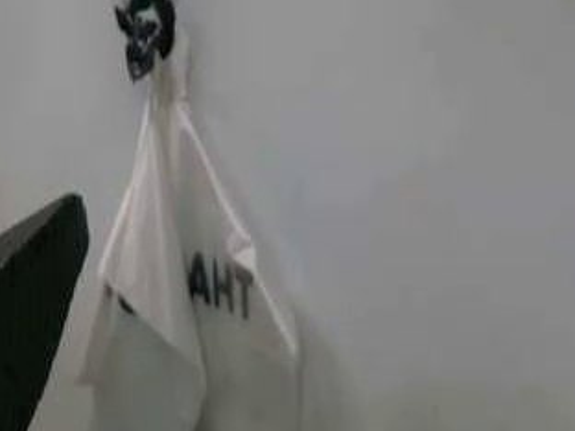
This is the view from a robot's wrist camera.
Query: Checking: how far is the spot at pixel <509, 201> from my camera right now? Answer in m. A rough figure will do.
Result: Estimated at 0.43m.
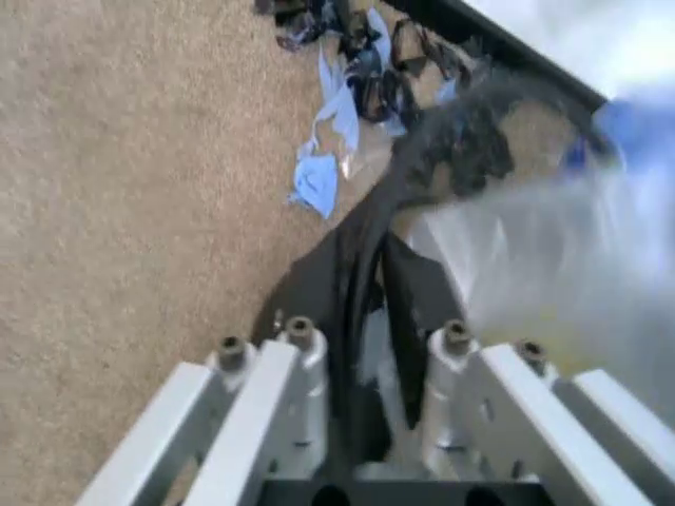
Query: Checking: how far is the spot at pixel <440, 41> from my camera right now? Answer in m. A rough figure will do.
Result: Estimated at 0.48m.
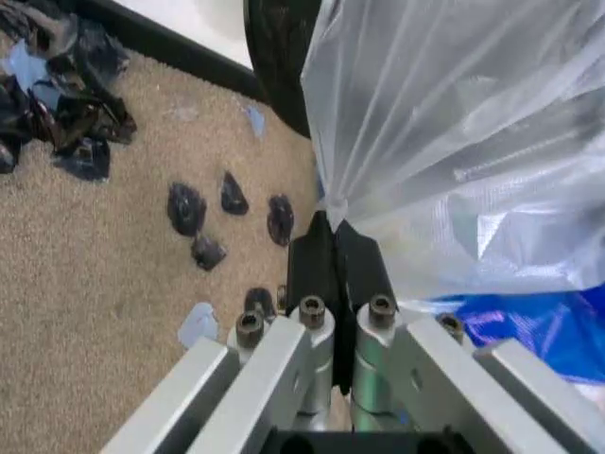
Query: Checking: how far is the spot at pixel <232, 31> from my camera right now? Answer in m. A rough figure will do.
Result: Estimated at 0.48m.
